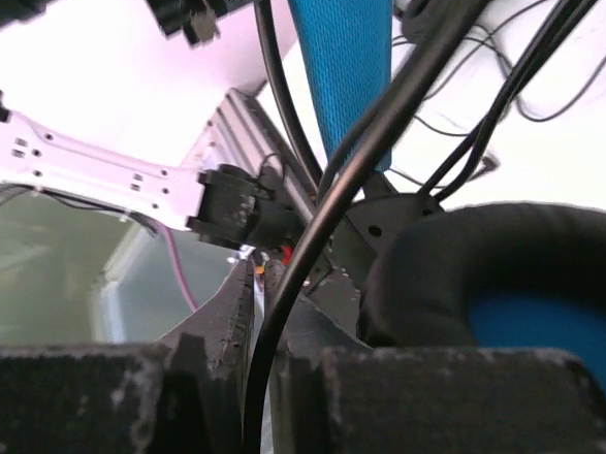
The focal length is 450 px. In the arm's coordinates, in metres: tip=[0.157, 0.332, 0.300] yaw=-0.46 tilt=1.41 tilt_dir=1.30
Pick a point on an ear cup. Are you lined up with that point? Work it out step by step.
Ear cup: pixel (546, 251)
Spot straight below the gripper: (559, 349)
Error right in the image: about 0.077 m (measured parallel to the ground, though from here the point appears left of the landing spot)
Error up in the image: about -0.009 m (measured parallel to the ground, though from here the point appears above the landing spot)
Image right, in the arm's axes = (cos(yaw), sin(yaw)) = (cos(-0.46), sin(-0.46)) = (0.896, -0.444)
Image up, in the arm's axes = (-sin(yaw), cos(yaw)) = (0.444, 0.896)
Move = error right * image right + error up * image up = 0.077 * (0.896, -0.444) + (-0.009) * (0.444, 0.896) = (0.065, -0.042) m
Target = tip + move = (0.157, 0.332) + (0.065, -0.042) = (0.222, 0.290) m
Length of the move = sqrt(0.065^2 + (-0.042)^2) = 0.077 m
Lined up (within 0.02 m)? 0.077 >= 0.02, so no
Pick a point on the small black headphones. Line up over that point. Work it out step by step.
Small black headphones: pixel (421, 1)
Spot straight below the gripper: (559, 349)
Error right in the image: about -0.018 m
Error up in the image: about 0.339 m
Image right, in the arm's axes = (cos(yaw), sin(yaw)) = (cos(-0.46), sin(-0.46)) = (0.896, -0.444)
Image up, in the arm's axes = (-sin(yaw), cos(yaw)) = (0.444, 0.896)
Move = error right * image right + error up * image up = -0.018 * (0.896, -0.444) + 0.339 * (0.444, 0.896) = (0.134, 0.312) m
Target = tip + move = (0.157, 0.332) + (0.134, 0.312) = (0.291, 0.644) m
Length of the move = sqrt(0.134^2 + 0.312^2) = 0.340 m
Lined up before the move (within 0.02 m)? 0.340 >= 0.02, so no
